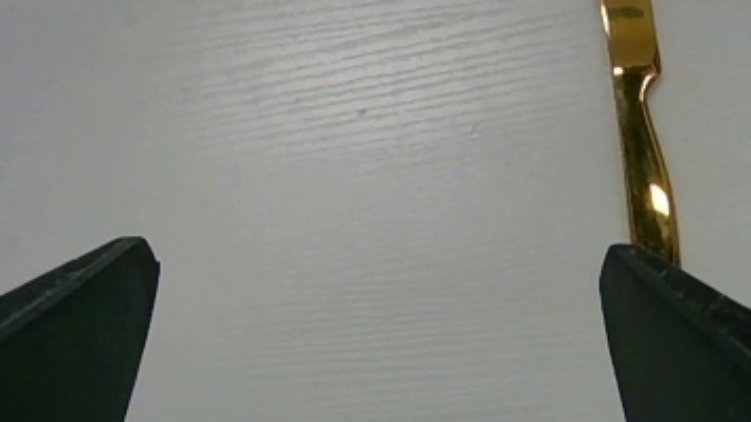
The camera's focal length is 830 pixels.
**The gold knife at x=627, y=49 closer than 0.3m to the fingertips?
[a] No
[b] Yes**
[b]

